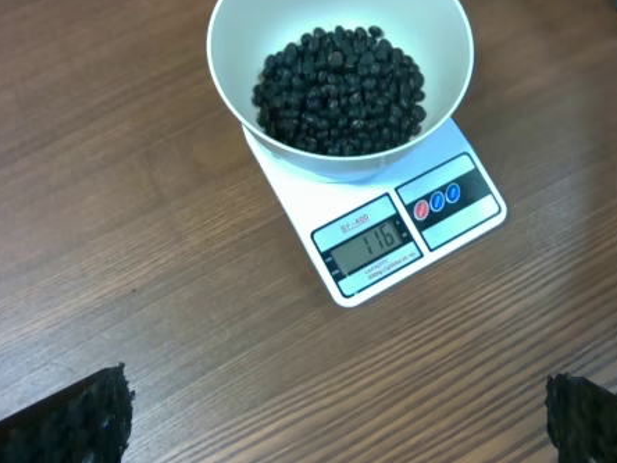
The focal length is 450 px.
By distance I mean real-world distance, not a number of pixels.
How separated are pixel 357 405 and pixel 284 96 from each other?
22.5cm

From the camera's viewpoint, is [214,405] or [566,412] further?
[214,405]

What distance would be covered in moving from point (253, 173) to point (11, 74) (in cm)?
22.6

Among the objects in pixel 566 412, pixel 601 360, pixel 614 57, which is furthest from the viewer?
pixel 614 57

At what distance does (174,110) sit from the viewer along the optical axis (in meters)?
0.388

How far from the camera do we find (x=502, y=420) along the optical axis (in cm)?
30.8

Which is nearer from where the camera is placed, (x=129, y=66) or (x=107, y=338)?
(x=107, y=338)

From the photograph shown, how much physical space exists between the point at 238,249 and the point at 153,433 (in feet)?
0.457

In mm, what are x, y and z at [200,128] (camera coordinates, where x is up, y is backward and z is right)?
(85, -383, -88)

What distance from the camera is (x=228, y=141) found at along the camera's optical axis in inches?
14.89

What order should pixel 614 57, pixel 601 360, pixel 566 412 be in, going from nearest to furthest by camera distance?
pixel 566 412, pixel 601 360, pixel 614 57

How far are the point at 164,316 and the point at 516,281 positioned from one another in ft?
0.873

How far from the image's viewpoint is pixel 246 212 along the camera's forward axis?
360 millimetres

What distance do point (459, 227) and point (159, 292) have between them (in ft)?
0.752

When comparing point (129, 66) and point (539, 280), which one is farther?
point (129, 66)

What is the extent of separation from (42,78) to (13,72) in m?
0.025

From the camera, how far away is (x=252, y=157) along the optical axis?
373 millimetres

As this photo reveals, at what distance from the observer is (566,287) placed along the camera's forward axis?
0.332m

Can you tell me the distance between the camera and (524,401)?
311mm

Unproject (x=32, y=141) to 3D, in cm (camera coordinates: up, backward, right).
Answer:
(7.3, -38.5, -22.2)

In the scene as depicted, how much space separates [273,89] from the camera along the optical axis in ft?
1.084

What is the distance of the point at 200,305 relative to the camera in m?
0.341

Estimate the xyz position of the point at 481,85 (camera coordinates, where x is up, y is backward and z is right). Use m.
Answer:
(0.129, -0.385, 0.153)
